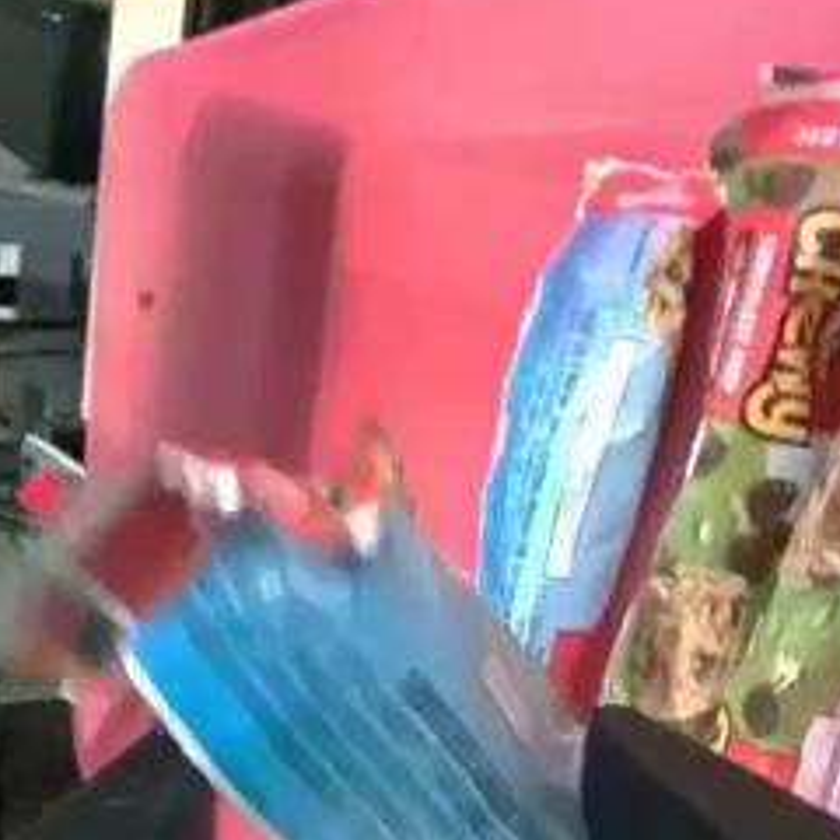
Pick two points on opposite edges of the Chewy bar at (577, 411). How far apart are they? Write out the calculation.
Actual size ≈ 3.1 cm
Edges: (506, 394), (659, 432)
Size in the image = √((659 − 506)² + (432 − 394)²) = 158 px
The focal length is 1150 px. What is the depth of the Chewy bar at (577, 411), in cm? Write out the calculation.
Distance from the camera = focal length × actual size ÷ size in the image = 1150 × 3.1 ÷ 158 = 22.6 cm
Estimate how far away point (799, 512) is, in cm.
16.7
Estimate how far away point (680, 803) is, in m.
0.086
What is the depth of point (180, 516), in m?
0.094
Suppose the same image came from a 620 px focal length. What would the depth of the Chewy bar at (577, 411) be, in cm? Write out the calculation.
Distance from the camera = focal length × actual size ÷ size in the image = 620 × 3.1 ÷ 158 = 12.2 cm
